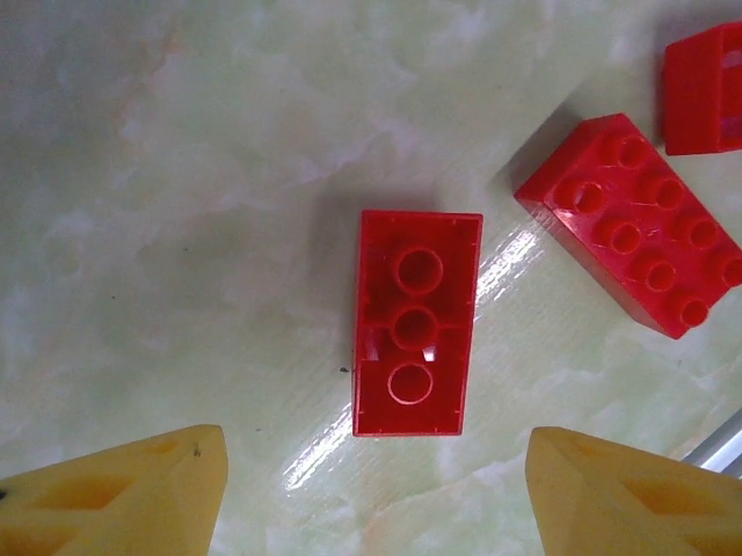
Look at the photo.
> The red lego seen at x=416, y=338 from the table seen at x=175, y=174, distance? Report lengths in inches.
3.3 in.
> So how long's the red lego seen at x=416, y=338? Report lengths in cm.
6.3 cm.
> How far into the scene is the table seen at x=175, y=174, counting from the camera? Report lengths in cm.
13.1 cm.
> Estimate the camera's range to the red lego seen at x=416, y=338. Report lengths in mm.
127 mm.
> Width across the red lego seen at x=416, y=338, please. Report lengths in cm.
3.3 cm.
